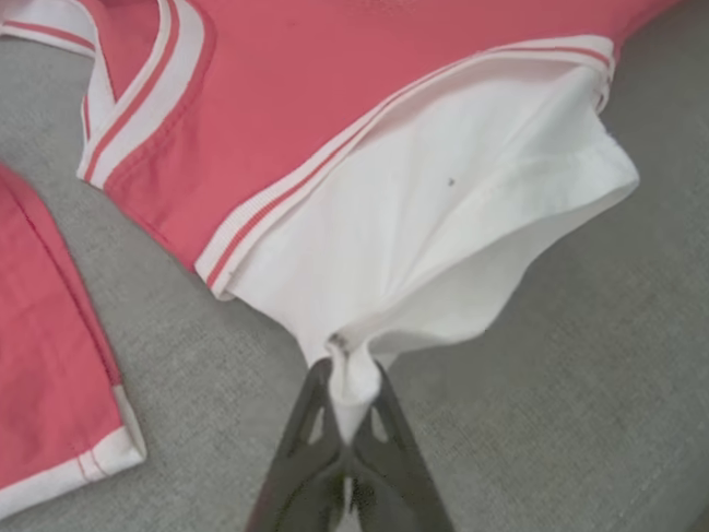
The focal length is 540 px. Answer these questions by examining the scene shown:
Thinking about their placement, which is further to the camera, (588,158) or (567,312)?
(567,312)

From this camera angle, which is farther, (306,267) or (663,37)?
(663,37)

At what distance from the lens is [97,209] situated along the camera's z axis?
212 millimetres

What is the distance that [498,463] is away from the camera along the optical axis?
0.573ft

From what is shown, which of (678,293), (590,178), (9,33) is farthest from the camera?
(9,33)

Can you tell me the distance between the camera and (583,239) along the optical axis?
0.685 ft

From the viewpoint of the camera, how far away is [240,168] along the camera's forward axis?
204 mm

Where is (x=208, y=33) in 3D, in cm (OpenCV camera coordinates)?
(-6.2, -9.8, 23.7)

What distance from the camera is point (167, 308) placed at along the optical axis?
192 millimetres

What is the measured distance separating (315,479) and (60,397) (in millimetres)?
136

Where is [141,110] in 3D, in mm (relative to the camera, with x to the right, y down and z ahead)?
(-84, -61, 217)

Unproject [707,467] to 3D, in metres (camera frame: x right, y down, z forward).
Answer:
(0.126, 0.071, 0.182)

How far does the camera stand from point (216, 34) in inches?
9.43

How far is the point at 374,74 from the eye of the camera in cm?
21.7

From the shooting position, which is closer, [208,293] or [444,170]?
[444,170]

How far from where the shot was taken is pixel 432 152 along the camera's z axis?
0.158 meters

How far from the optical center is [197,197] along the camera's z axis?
0.203 meters

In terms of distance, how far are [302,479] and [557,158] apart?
0.376ft

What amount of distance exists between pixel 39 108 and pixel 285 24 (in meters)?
0.115

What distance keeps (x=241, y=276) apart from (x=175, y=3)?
0.449 feet

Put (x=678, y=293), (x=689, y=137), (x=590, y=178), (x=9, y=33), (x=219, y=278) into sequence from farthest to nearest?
(x=9, y=33) > (x=689, y=137) > (x=678, y=293) > (x=219, y=278) > (x=590, y=178)

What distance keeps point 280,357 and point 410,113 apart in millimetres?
91

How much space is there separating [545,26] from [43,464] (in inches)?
9.48
